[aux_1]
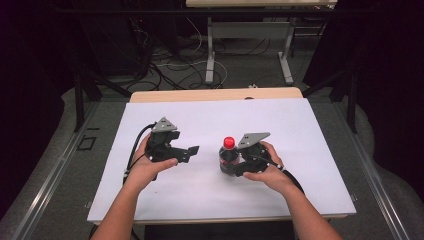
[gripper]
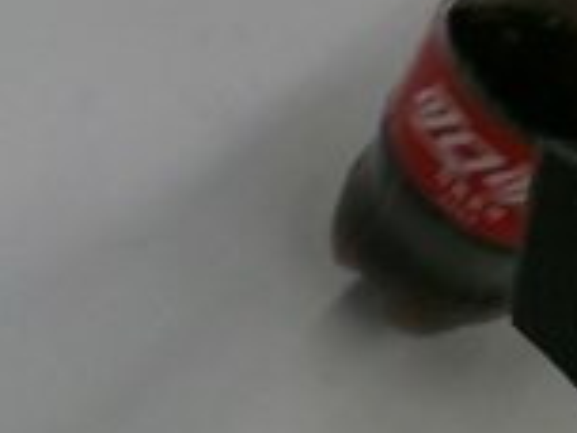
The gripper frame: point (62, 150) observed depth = 28.8 centimeters.
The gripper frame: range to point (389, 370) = 27.6 centimeters.
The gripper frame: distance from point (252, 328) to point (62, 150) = 9.3 centimeters.
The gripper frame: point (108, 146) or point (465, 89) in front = Point (465, 89).
